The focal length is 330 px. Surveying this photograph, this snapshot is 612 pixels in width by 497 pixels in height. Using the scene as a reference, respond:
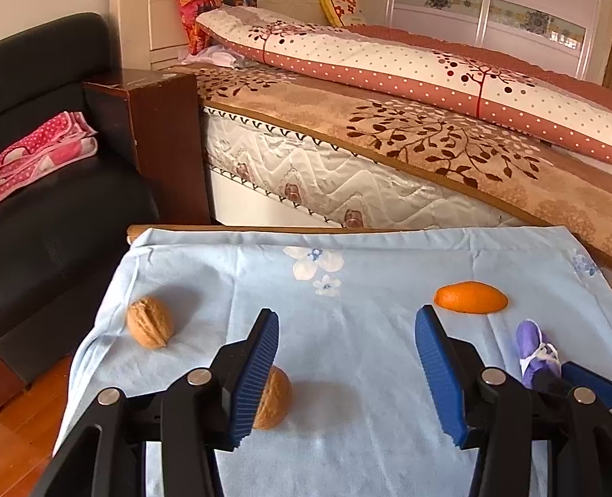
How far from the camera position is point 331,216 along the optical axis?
65.1 cm

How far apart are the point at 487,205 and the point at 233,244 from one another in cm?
37.9

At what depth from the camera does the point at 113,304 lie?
218 mm

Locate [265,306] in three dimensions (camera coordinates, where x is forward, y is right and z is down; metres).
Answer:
(0.243, -0.031, 0.044)

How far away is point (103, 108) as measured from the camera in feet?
2.238

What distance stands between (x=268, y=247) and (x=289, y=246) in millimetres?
18

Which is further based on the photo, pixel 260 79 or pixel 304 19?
pixel 304 19

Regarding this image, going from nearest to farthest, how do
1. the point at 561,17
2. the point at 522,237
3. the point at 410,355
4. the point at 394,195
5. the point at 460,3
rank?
the point at 410,355 → the point at 522,237 → the point at 394,195 → the point at 561,17 → the point at 460,3

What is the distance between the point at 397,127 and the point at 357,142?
0.280 feet

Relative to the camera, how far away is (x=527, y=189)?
397 millimetres

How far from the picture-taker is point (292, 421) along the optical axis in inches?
6.91

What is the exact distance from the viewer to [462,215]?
1.562 ft

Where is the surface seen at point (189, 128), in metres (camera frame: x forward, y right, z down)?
(0.704, -0.285, -0.278)

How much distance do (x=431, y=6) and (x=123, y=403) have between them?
2974mm

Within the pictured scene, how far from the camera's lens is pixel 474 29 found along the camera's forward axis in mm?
1868

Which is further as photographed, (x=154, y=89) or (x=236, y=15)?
(x=236, y=15)

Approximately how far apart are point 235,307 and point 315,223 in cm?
46.6

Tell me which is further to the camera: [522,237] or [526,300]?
[522,237]

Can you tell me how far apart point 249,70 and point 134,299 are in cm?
87.9

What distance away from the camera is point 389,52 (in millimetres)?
648

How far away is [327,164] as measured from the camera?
600 mm

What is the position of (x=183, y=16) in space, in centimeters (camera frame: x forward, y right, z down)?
(93.4, -49.7, -85.5)

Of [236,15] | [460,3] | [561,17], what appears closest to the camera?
[236,15]
